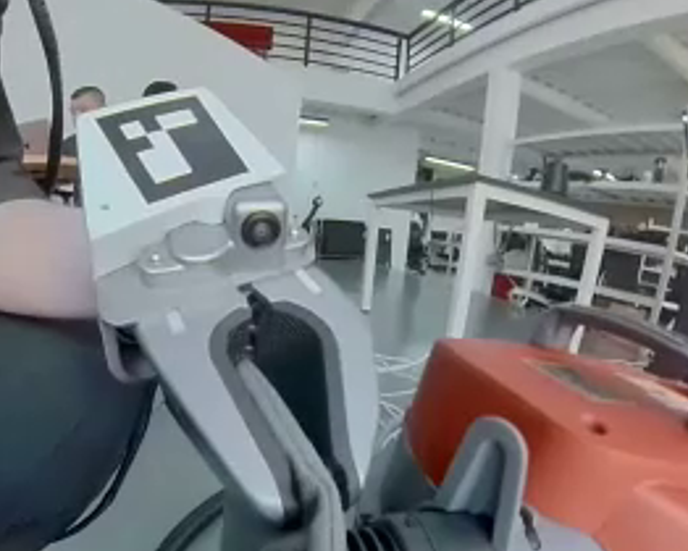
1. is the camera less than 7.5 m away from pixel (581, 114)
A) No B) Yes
B) Yes
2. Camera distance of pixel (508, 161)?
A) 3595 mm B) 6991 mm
A) 3595 mm
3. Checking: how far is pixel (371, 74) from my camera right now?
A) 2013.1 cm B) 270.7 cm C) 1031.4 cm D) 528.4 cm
D) 528.4 cm
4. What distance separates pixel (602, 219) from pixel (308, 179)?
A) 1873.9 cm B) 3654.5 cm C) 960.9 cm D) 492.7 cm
D) 492.7 cm
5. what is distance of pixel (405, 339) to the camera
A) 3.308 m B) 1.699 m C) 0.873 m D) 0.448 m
B) 1.699 m
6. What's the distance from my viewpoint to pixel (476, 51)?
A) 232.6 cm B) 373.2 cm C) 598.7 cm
B) 373.2 cm
